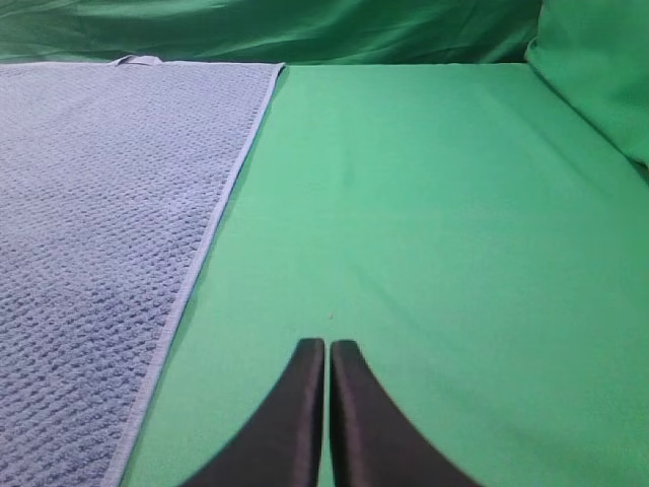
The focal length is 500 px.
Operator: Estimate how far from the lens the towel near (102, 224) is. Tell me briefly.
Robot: I'd estimate 0.401 m.
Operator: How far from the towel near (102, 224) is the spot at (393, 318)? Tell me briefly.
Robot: Straight line: 0.243 m.
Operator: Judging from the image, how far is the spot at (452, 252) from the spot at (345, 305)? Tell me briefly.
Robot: Just about 0.095 m.
